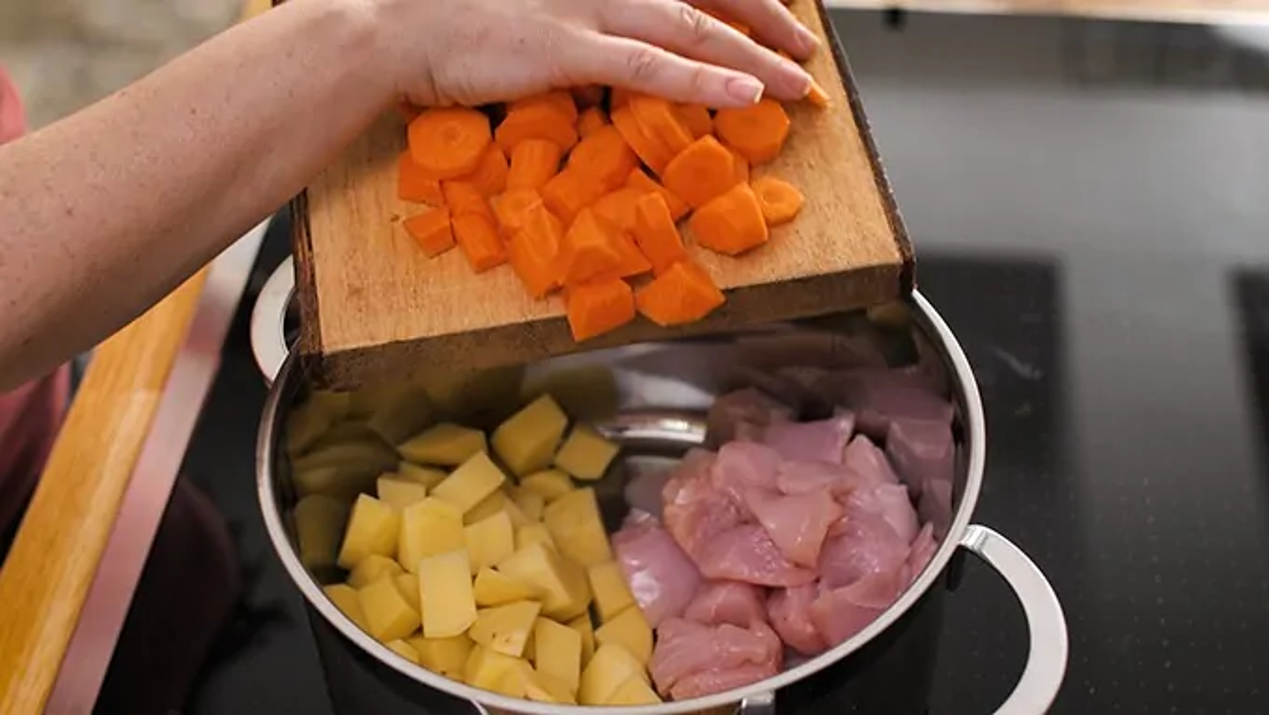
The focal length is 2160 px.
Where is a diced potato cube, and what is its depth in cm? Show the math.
Position in the image: (549, 579)
Edges: (512, 555), (588, 605)
Span in the image = sqrt((588 - 512)^2 + (605 - 555)^2) = 91 px
Real span ≈ 3.2 cm
Depth = focal length * real span / span in the image = 2160 * 3.2 / 91 = 76.0 cm
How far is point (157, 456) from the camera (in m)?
0.805
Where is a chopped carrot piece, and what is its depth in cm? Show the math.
Position in the image: (680, 295)
Edges: (635, 305), (717, 286)
Span in the image = sqrt((717 - 635)^2 + (305 - 286)^2) = 84 px
Real span ≈ 2.7 cm
Depth = focal length * real span / span in the image = 2160 * 2.7 / 84 = 69.4 cm
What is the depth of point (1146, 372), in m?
0.825
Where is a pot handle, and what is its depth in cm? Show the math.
Position in the image: (273, 320)
Edges: (265, 381), (288, 256)
Span in the image = sqrt((288 - 265)^2 + (381 - 256)^2) = 127 px
Real span ≈ 4.4 cm
Depth = focal length * real span / span in the image = 2160 * 4.4 / 127 = 74.8 cm
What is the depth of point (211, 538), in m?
0.793
